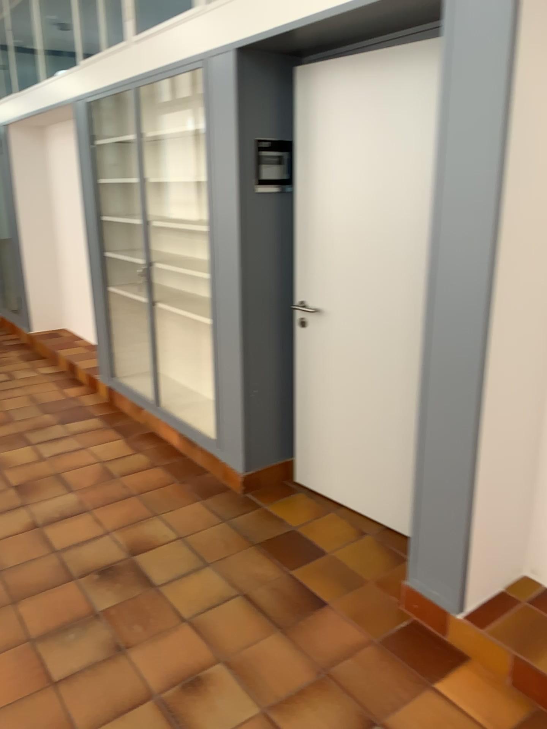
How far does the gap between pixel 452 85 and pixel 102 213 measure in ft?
10.8

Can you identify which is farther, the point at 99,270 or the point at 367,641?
the point at 99,270

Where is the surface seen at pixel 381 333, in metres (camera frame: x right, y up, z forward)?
(0.48, 0.10, 2.67)

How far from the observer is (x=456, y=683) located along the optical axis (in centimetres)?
197

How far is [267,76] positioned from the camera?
9.02 feet

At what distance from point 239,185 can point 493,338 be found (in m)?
1.48

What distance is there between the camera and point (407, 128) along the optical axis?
7.78 ft

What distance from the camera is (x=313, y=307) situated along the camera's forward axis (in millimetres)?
2941

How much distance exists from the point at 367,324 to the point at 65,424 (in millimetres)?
2429

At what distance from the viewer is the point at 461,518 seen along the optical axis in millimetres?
2096

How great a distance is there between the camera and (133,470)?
348 cm

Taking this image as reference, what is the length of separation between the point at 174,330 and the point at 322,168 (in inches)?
73.8

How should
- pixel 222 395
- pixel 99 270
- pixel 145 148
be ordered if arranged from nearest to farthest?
pixel 222 395 → pixel 145 148 → pixel 99 270

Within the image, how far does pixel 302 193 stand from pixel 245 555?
1683 millimetres

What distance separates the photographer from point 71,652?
2.11 m

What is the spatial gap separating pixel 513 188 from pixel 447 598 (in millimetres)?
1444

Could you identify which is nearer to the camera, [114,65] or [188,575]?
[188,575]

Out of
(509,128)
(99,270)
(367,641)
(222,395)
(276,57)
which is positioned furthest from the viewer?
(99,270)

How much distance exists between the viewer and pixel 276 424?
3.29m

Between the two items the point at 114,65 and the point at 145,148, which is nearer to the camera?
the point at 114,65

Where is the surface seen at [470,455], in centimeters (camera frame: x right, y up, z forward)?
(66, -33, 201)

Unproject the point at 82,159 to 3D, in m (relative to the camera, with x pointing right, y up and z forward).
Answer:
(-1.34, 1.39, 4.26)

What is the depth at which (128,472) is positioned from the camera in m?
3.44
